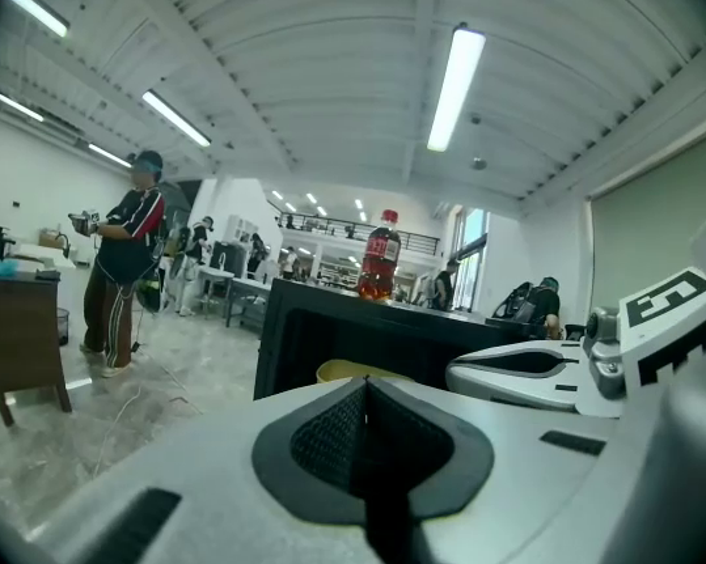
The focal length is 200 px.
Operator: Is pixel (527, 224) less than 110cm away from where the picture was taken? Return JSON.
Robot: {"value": false}
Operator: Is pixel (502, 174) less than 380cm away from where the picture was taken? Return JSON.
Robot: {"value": true}
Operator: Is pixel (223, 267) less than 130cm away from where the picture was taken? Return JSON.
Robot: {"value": false}
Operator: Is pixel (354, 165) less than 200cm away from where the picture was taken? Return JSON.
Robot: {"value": false}
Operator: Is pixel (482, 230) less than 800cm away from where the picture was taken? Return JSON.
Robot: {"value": true}
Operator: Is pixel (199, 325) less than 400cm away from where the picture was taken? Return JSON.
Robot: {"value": true}
